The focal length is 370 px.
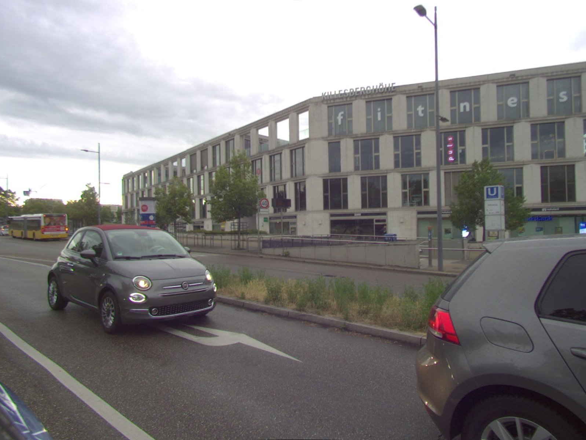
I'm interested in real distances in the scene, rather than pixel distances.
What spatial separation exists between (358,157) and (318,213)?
7.30 metres

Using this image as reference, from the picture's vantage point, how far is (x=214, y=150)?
59.5 metres

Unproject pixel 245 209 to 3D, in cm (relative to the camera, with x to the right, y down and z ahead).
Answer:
(-324, -69, 2545)

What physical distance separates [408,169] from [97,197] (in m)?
33.0

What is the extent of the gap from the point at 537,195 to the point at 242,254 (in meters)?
28.8

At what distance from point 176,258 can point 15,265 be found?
44.3 feet

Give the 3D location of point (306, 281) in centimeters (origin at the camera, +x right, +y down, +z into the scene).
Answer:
(42, 190, 1160)

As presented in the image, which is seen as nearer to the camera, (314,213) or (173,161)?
(314,213)

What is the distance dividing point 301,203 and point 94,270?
38600 mm

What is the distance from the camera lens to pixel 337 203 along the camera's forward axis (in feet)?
142

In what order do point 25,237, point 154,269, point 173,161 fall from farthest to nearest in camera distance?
point 173,161 → point 25,237 → point 154,269

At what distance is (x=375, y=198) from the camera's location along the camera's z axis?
1528 inches

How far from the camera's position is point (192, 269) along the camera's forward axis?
5.56 m

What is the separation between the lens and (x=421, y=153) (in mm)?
37283

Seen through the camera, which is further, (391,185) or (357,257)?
(391,185)

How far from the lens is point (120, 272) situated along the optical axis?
5112 mm

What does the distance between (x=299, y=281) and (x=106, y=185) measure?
35921mm

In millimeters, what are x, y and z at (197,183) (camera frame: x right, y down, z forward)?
(-16375, -6083, 63494)

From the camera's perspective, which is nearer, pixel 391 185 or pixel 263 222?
pixel 391 185

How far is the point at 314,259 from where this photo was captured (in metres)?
18.6

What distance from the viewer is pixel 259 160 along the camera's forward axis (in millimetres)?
49016

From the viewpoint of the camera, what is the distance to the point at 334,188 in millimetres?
43274

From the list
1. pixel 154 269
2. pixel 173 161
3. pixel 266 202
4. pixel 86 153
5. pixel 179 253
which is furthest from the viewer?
pixel 173 161
